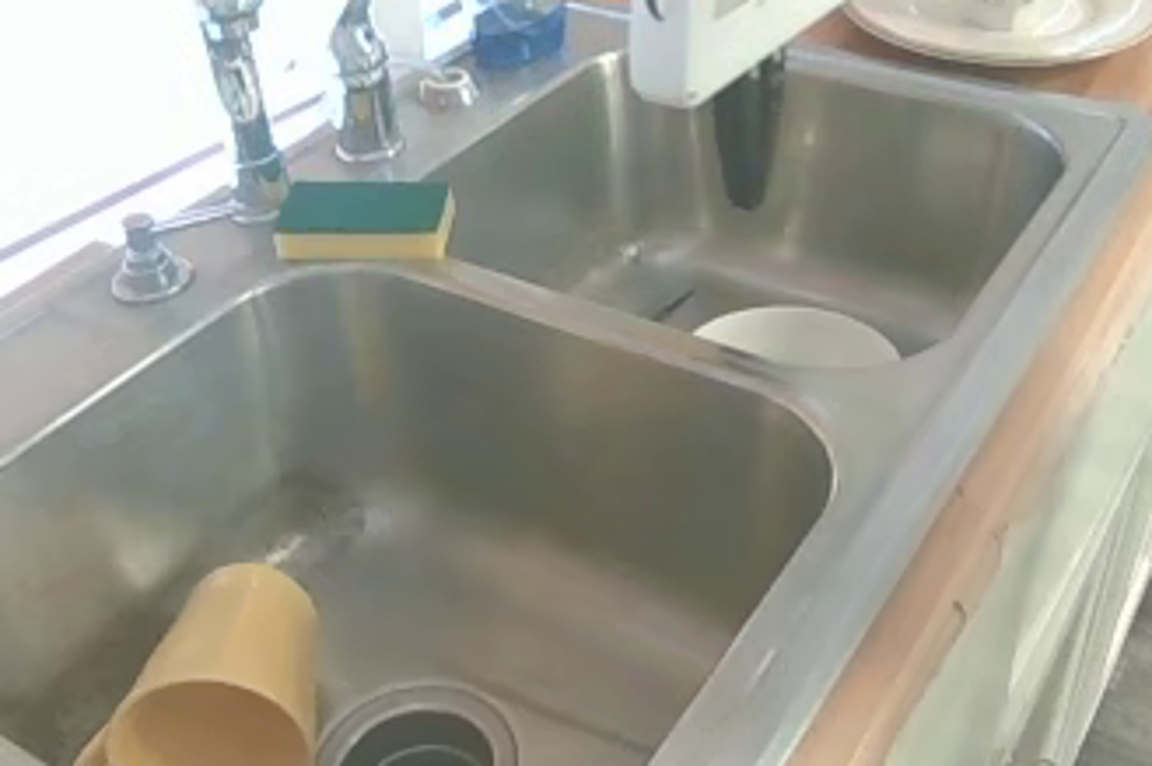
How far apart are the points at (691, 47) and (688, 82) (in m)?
0.018
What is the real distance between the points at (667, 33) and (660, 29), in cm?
0.4
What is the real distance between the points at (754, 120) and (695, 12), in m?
0.116
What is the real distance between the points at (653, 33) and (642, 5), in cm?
1.5
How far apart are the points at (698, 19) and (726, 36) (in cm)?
3.4
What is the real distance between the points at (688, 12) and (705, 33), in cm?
2.2
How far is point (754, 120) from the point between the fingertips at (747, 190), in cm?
5.6
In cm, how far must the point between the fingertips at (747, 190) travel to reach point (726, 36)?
13.3
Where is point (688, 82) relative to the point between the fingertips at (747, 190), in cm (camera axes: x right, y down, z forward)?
-4.2, -4.6, -13.0
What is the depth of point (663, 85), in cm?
69.9
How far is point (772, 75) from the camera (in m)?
0.787
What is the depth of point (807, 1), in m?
0.784
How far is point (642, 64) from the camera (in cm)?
70.1
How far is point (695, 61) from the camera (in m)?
0.695
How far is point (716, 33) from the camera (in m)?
0.706
